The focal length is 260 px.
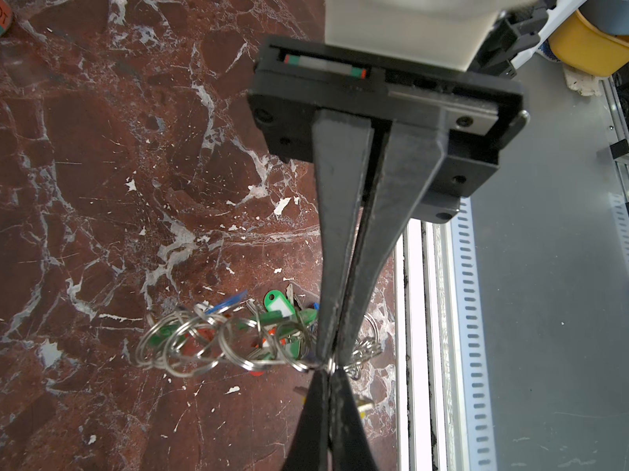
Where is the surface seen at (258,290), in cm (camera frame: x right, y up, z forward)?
(-6.0, -5.6, 29.6)

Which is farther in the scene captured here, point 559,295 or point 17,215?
point 559,295

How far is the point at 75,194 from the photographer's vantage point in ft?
0.921

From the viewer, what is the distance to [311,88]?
0.094 meters

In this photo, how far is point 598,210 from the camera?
458mm

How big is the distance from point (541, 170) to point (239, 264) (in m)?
0.527

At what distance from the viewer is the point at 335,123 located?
9.0 centimetres

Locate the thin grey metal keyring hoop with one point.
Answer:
[315, 366]

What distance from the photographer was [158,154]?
30.9 centimetres

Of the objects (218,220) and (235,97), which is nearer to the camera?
(218,220)

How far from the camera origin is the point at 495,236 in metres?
0.388

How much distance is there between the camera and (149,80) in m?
0.328

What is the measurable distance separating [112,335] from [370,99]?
0.296 meters

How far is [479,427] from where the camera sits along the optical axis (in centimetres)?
31.0

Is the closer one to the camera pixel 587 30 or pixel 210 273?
pixel 210 273

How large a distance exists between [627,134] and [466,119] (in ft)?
2.565

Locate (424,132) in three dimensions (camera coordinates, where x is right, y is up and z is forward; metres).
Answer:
(0.037, 0.033, 0.087)

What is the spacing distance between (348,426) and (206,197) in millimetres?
287
